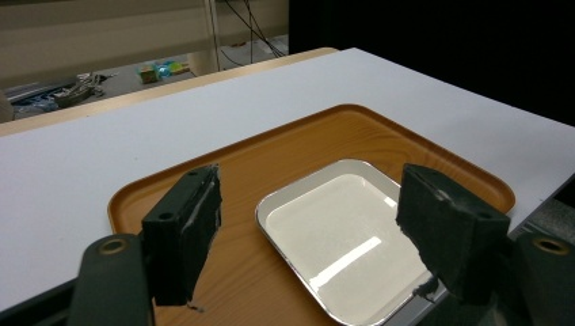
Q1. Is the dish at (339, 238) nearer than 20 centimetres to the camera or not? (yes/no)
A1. no

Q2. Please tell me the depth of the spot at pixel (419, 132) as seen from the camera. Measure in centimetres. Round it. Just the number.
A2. 44

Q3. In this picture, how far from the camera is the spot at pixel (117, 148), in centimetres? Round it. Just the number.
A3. 41

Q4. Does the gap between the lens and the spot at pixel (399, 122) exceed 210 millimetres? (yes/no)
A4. yes

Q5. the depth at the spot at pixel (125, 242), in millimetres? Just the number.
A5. 66

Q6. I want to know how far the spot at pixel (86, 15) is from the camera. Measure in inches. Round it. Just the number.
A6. 52

